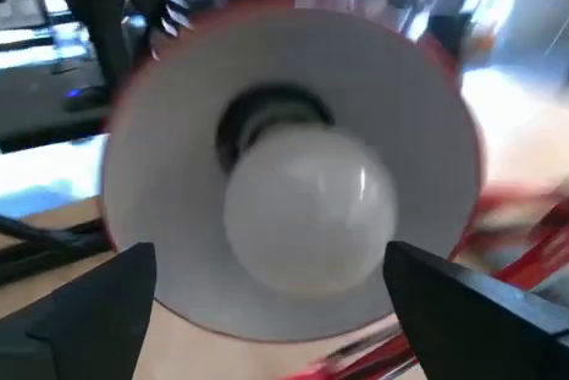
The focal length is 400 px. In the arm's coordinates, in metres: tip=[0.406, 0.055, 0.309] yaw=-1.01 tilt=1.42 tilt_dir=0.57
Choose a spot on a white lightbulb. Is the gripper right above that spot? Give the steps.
White lightbulb: pixel (308, 219)
Spot straight below the gripper: below the picture
Offset right in the picture ≈ 0.013 m
Offset up in the picture ≈ 0.023 m
Picture right, in the arm's axes = (cos(yaw), sin(yaw)) = (cos(-1.01), sin(-1.01)) = (0.532, -0.847)
Picture up, in the arm's axes = (-sin(yaw), cos(yaw)) = (0.847, 0.532)
Move = offset right × picture right + offset up × picture up = 0.013 × (0.532, -0.847) + 0.023 × (0.847, 0.532) = (0.026, 0.001) m
Goal = tip + move = (0.406, 0.055) + (0.026, 0.001) = (0.432, 0.056) m
Distance to move = √(0.026² + 0.001²) = 0.026 m
Lined up (within 0.02 m)? 0.026 ≥ 0.02, so no
